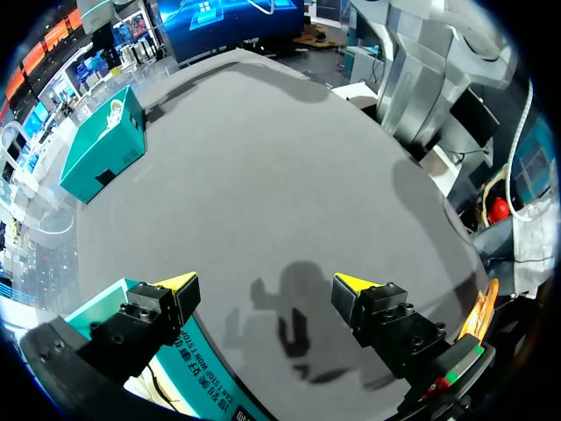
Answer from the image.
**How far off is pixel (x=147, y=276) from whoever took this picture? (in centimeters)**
29.3 cm

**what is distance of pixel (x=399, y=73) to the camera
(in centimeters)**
44.2 cm

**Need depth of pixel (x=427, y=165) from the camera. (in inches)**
24.5 in

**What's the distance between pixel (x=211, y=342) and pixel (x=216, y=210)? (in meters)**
0.246 m

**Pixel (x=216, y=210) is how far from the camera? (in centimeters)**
34.5 cm

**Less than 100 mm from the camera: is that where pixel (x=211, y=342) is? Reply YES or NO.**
NO

